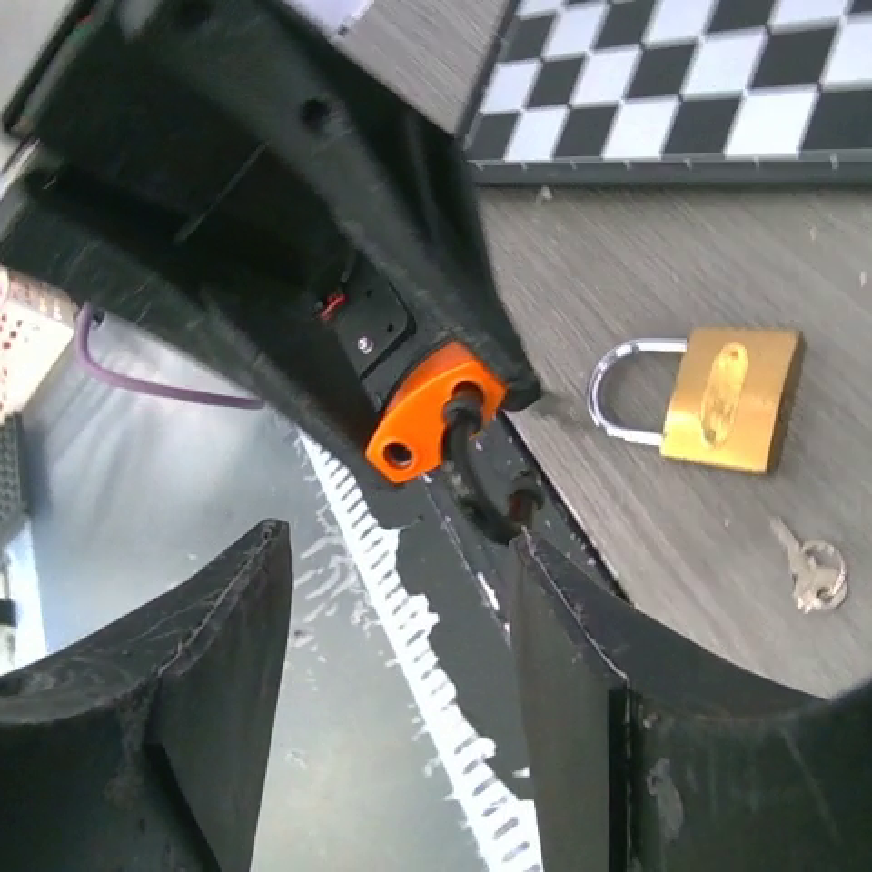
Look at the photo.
1. Would the brass padlock near (740, 373) make it through a 0.03 meters-wide passage?
no
